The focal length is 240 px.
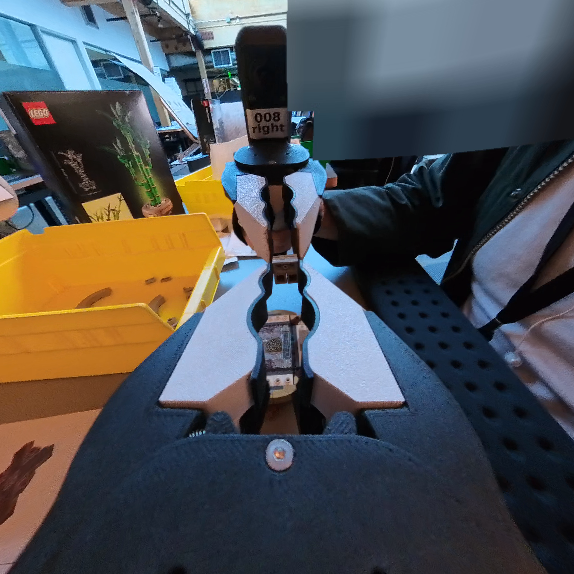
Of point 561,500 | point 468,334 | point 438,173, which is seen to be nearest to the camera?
point 561,500

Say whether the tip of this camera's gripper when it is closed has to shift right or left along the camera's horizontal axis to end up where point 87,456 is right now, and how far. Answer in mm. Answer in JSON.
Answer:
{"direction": "left", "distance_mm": 44}

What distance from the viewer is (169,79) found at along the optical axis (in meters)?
4.58

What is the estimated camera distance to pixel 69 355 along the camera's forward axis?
0.23 meters

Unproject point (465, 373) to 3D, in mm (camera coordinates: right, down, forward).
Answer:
(155, 75, 209)

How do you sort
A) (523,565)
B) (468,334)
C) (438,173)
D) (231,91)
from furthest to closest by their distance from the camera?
(231,91) > (438,173) > (468,334) > (523,565)

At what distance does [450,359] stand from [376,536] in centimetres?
22.8

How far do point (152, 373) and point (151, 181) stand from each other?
515 millimetres

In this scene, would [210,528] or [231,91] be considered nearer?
[210,528]

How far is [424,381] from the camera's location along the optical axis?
2.70 inches

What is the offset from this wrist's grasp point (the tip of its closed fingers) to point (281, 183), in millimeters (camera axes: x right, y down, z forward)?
(-4, -84, 77)

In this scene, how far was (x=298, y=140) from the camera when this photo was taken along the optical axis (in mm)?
638

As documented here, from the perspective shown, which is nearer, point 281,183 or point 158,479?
point 158,479

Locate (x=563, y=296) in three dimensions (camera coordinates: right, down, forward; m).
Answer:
(0.224, 0.008, 0.195)

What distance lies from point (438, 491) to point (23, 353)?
0.33 m

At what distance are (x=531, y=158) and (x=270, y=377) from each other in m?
0.32

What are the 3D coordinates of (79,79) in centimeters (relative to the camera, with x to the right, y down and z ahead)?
(-417.7, -417.7, 483.8)

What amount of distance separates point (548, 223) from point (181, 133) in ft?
15.83

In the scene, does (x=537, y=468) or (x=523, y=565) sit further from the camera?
(x=537, y=468)

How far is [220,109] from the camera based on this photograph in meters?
1.31

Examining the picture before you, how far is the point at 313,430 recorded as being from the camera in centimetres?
19.9

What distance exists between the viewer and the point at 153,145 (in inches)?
18.13

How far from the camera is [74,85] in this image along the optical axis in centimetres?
472.3

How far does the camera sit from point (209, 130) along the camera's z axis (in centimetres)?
116.7

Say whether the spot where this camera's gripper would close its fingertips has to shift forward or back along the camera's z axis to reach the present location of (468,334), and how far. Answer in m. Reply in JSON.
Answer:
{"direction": "forward", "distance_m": 0.090}

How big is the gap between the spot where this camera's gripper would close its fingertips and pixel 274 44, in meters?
0.16

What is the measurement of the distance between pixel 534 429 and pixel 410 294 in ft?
0.52
